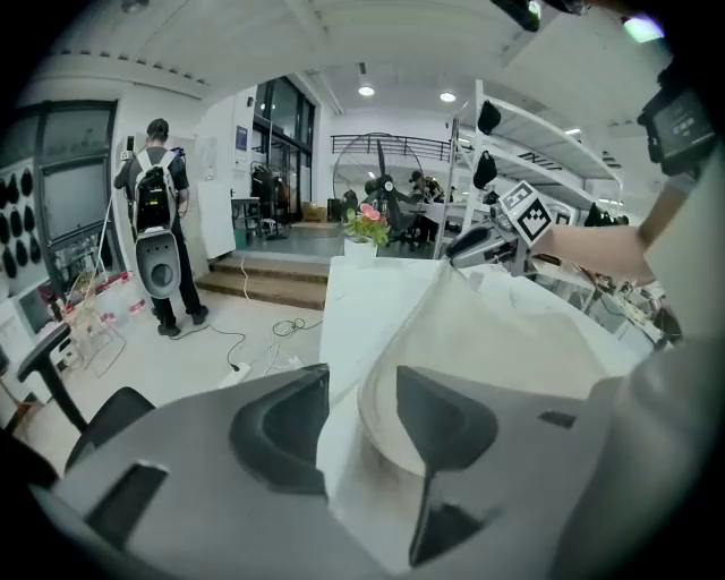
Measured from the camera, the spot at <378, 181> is 112 cm away.
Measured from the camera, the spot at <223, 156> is 190 cm away.
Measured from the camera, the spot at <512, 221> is 20 cm away.
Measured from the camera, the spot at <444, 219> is 161 cm away.
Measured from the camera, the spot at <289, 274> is 182 cm away.
